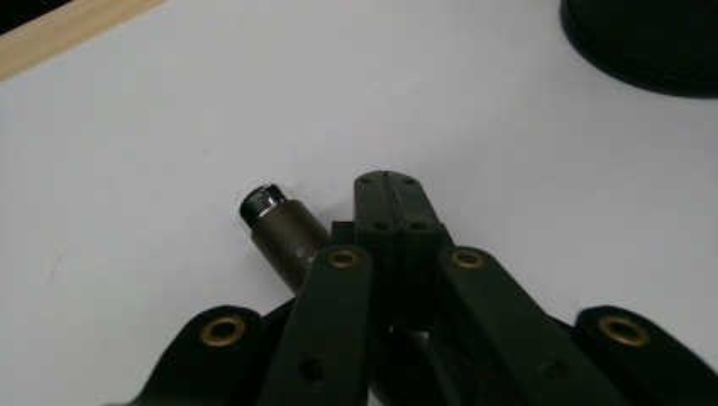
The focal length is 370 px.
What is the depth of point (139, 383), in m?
0.110
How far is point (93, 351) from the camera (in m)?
0.117
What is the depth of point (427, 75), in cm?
14.3
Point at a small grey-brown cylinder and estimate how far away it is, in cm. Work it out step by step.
Position in the image: (283, 234)
Edge pixels: (262, 253), (309, 210)
Span in the image = √((309 − 262)² + (253 − 210)²) = 64 px
True span ≈ 1.7 cm
Depth = focal length × true span / span in the image = 370 × 1.7 / 64 = 9.8 cm
